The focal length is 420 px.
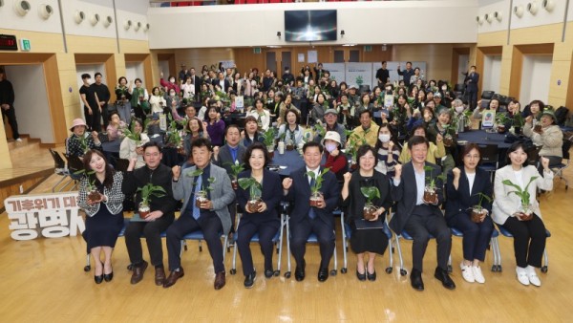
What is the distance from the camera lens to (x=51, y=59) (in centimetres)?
1062

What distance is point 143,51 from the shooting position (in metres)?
16.3

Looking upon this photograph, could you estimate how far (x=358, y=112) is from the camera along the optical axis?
365 inches

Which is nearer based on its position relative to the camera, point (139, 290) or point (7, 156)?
point (139, 290)

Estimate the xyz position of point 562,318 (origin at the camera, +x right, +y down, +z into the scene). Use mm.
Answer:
(2442, 1392, 3691)

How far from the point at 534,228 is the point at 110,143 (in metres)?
6.29

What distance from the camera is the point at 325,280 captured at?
440 cm

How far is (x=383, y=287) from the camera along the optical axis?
4273mm

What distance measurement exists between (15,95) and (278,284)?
981 cm

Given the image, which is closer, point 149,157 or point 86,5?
point 149,157

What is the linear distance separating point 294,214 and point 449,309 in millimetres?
1745

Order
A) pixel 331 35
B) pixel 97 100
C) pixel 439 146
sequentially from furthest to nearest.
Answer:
pixel 331 35 → pixel 97 100 → pixel 439 146

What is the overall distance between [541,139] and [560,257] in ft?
7.64

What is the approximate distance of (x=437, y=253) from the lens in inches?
169

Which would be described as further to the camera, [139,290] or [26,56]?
[26,56]

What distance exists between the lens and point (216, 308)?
3.98 metres

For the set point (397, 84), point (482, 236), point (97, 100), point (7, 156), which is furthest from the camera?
point (397, 84)

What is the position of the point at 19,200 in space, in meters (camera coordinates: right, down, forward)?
(-3.49, 0.51, 5.45)

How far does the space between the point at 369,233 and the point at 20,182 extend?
6394 mm

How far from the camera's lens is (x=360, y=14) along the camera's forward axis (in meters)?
16.4

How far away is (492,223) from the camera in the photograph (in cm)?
430

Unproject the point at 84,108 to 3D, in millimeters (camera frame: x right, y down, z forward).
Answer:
(-5520, -1448, 11383)

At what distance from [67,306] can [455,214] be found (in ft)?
13.3
